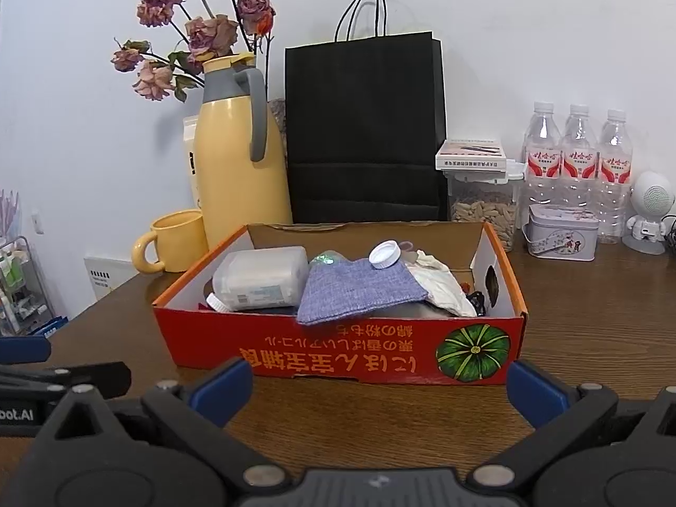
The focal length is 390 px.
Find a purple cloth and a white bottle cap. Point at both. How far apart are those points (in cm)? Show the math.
Purple cloth: at (346, 289), depth ~ 31.7 cm
White bottle cap: at (384, 255), depth ~ 36.1 cm
Difference in the image plane ~ 4.2 cm
Depth difference = 36.1 - 31.7 = 4.4 cm
Distance = sqrt(difference in the image plane**2 + depth difference**2) = sqrt(4.2**2 + 4.4**2) = 6.1 cm
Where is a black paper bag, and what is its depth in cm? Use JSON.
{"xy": [367, 101], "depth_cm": 55.7}
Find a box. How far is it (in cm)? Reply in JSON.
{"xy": [364, 348], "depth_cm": 30.7}
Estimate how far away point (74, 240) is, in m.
1.097
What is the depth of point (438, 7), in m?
0.555
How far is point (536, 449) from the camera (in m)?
0.062
